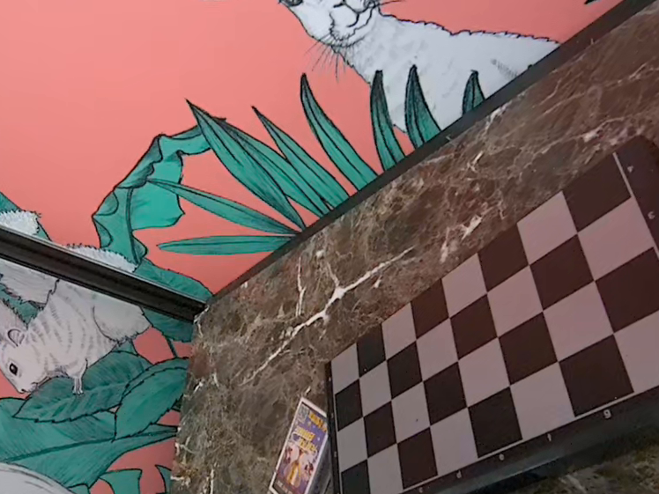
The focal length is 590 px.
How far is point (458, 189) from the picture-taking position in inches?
19.86

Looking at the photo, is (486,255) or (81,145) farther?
(81,145)

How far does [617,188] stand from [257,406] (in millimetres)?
418

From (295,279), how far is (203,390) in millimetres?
221

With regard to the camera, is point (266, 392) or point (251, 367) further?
point (251, 367)

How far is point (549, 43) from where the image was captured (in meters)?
0.506

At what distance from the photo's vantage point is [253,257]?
2.615ft

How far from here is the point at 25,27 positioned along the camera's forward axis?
0.519 metres

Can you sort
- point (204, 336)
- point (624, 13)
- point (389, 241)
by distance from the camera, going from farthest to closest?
point (204, 336) → point (389, 241) → point (624, 13)

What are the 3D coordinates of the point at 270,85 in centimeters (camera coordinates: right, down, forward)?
(-5.8, -13.3, 55.7)

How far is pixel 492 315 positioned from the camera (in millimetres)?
391

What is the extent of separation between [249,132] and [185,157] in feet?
0.283

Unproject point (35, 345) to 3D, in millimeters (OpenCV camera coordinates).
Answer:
(-407, 127, 764)

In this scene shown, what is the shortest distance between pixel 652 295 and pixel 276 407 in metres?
0.389

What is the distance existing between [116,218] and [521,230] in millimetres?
520

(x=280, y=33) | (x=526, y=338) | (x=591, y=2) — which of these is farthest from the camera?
(x=280, y=33)

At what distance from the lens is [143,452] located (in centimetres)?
79.9

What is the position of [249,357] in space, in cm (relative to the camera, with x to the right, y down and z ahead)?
(-9.8, 12.5, 69.2)

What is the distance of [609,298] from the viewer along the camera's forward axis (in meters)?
0.335

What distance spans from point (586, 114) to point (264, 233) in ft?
1.337

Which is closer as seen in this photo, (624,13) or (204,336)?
(624,13)

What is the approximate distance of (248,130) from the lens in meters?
0.605

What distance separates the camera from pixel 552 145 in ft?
1.454
